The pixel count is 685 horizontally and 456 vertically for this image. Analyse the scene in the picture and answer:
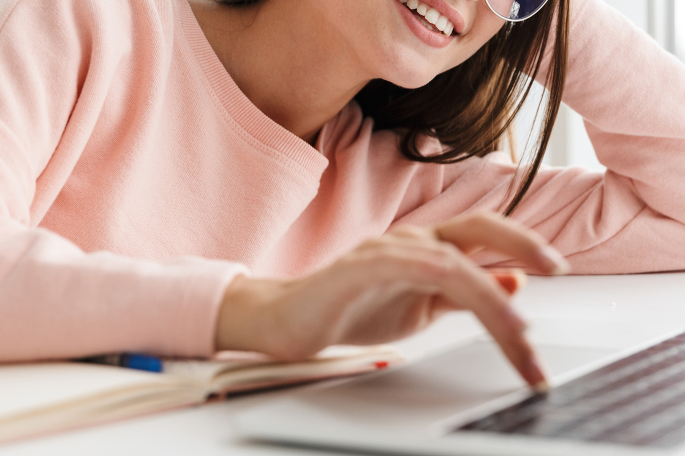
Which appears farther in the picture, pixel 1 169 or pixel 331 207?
pixel 331 207

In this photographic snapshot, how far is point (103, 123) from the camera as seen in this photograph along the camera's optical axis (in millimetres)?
1086

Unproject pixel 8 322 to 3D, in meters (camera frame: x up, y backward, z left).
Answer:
(-0.06, -0.66, 0.20)

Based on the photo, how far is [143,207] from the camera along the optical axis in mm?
1122

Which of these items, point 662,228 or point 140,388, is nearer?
point 140,388

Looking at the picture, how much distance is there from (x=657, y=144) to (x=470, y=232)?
84 centimetres

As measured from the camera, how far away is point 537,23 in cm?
132

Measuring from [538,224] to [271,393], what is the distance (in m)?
0.78

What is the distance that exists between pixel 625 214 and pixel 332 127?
0.37m

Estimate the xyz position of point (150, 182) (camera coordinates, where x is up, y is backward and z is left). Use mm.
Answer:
(46, -1131, 191)

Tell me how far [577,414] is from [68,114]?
2.09ft

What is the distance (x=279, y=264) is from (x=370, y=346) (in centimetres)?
62

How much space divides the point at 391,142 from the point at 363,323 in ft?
2.62

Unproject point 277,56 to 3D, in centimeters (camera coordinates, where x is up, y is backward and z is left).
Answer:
(19, -127, 7)

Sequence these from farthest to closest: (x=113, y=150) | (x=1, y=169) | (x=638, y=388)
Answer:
1. (x=113, y=150)
2. (x=1, y=169)
3. (x=638, y=388)

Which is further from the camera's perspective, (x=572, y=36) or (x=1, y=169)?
(x=572, y=36)

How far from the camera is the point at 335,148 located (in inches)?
54.2

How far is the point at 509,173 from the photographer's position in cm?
144

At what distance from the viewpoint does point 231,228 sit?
1186 mm

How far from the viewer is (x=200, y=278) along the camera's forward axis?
0.66 metres

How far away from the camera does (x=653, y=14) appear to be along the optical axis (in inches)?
88.1

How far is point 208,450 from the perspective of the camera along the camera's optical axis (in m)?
0.54

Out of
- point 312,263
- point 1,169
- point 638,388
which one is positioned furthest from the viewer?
point 312,263
